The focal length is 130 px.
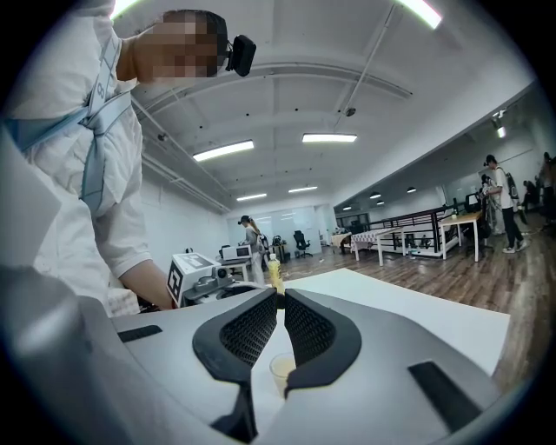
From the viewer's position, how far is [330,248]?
549.4 cm

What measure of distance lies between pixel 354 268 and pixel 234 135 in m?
4.220

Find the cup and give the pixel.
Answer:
(282,369)

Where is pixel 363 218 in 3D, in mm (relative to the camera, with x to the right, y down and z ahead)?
(3613, -174, 5061)

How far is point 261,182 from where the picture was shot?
5.376 metres

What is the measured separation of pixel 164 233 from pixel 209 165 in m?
2.314

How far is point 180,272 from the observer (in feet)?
0.560

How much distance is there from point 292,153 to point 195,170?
3000mm

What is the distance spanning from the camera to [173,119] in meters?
1.767

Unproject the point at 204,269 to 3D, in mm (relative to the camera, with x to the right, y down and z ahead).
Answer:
(-128, 81, 202)

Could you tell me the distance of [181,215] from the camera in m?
3.012

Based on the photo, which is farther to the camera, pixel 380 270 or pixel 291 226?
pixel 291 226

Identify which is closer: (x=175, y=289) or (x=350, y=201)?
(x=175, y=289)

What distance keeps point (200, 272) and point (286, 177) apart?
18.118ft

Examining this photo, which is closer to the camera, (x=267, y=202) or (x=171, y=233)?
(x=171, y=233)

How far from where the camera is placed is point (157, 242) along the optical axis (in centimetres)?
212.9

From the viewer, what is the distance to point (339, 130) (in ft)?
9.555

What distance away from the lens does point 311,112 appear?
7.800 ft
